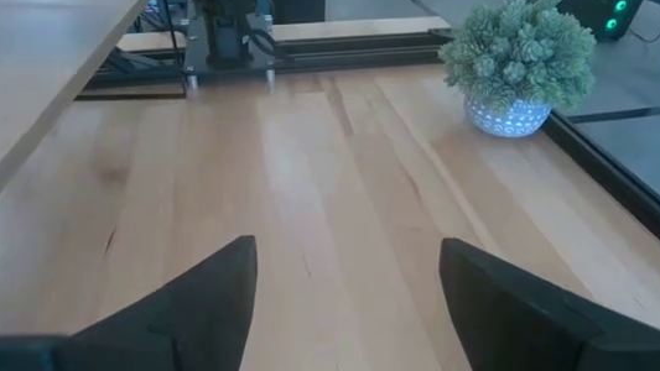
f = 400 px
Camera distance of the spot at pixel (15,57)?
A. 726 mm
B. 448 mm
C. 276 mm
C.

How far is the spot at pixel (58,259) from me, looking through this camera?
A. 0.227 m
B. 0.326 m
B.

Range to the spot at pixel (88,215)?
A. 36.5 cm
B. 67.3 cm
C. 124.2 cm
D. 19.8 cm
A.

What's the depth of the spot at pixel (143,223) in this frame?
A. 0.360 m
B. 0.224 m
A.

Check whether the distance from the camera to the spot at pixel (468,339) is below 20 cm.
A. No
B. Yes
B.

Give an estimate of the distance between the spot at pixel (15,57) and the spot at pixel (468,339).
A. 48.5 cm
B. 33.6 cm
B.

